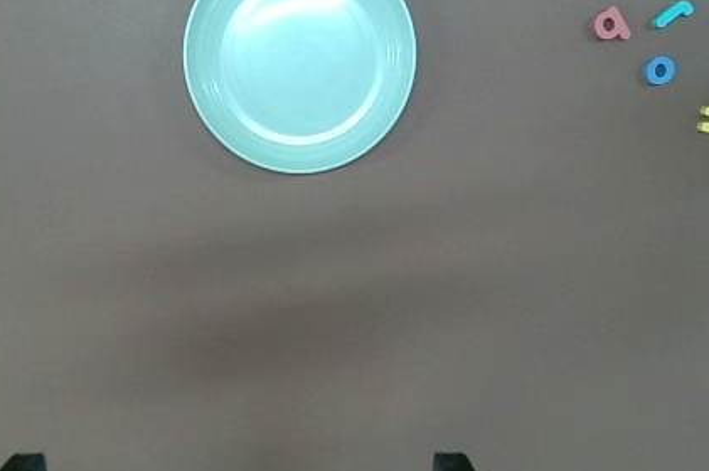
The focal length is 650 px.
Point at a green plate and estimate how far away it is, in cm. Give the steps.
Location: (298, 36)
Edge pixels: (184, 53), (415, 53)
Span in the image = 415 − 184 = 231 px
Real span ≈ 19.6 cm
Distance from the camera = focal length × real span ÷ span in the image = 650 × 19.6 ÷ 231 = 55.2 cm
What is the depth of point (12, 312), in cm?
62.7
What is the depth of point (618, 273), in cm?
62.8
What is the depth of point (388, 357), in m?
0.644
